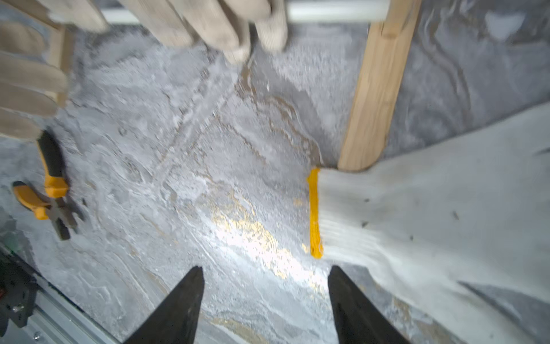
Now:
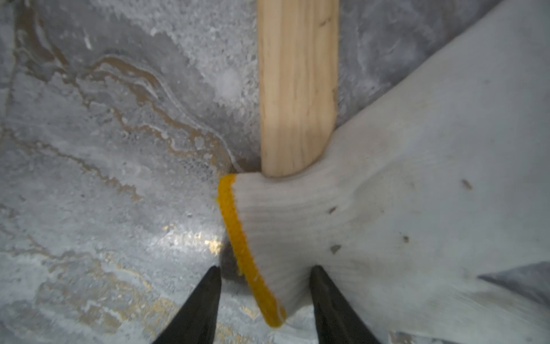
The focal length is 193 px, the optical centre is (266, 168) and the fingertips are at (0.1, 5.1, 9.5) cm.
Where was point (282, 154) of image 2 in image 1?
[350, 159]
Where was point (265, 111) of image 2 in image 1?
[347, 137]
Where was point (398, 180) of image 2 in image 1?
[411, 199]
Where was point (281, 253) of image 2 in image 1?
[333, 215]
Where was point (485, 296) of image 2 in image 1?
[462, 296]
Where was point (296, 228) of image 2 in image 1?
[345, 204]
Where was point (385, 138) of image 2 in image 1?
[408, 173]
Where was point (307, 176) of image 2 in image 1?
[361, 174]
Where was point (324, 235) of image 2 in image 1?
[359, 213]
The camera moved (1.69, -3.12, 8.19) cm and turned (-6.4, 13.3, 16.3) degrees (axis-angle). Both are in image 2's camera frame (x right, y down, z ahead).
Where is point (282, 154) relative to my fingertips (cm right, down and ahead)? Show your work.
In image 1: (350, 159)
Lens distortion: small
With the camera's turn undone = (350, 159) rotated by (6.4, -13.3, -16.3) degrees = (294, 123)
Parallax in y = 123 − 154 = -31 px
Pixels from centre = 123 − 168 = -45 px
Depth = (focal length × move down − pixels from centre × move ahead) ÷ parallax = (193 × (-3.12) − (-45) × 8.19) ÷ (-31) = (-602.16 − (-368.55)) ÷ (-31) = -233.61 ÷ (-31) = 7.5 cm
Right of the camera = (x − centre x) × depth ÷ focal length = (282 − 266) × 7.5 ÷ 193 = 0.6 cm
Down from the camera = (y − centre y) × depth ÷ focal length = (154 − 168) × 7.5 ÷ 193 = -0.5 cm
From the fingertips = (right, down, depth) − fingertips = (0.6, -0.5, 7.5) − (0.1, 5.1, 9.5) = (0.5, -5.6, -2.0) cm
Between the fingers? no
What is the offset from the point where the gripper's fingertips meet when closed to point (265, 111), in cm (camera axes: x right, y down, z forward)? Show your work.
In image 1: (347, 137)
Lens distortion: small, but non-square pixels can throw off triangulation
Estimated depth ≈ 7.7 cm
Right of the camera ≈ 0.0 cm
Down from the camera ≈ -2.1 cm
From the fingertips = (right, down, depth) − fingertips = (0.0, -2.1, 7.7) − (0.1, 5.1, 9.5) = (-0.1, -7.2, -1.8) cm
Between the fingers? no
